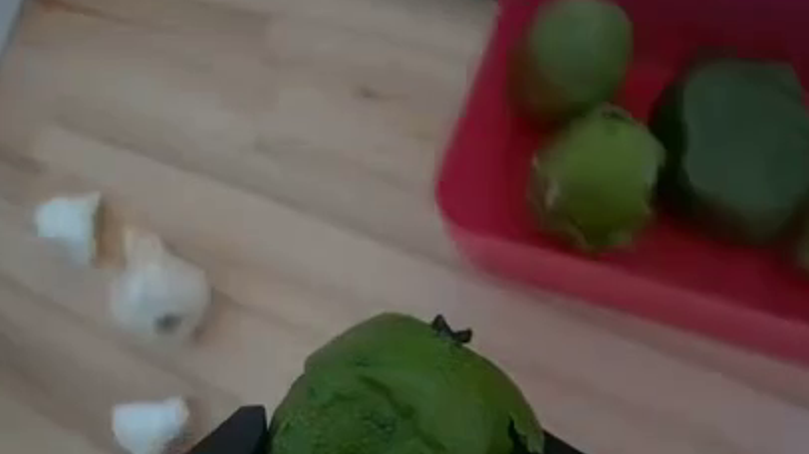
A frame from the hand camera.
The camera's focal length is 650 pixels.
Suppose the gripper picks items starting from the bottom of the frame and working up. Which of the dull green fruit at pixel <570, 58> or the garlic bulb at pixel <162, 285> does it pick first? the garlic bulb
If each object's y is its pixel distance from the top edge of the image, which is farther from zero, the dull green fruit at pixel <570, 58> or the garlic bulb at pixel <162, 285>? the garlic bulb
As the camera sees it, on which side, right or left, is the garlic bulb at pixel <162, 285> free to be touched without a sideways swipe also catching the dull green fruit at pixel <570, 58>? left
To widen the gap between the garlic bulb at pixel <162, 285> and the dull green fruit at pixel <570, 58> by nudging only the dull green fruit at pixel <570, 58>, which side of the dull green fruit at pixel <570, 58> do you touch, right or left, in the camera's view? left
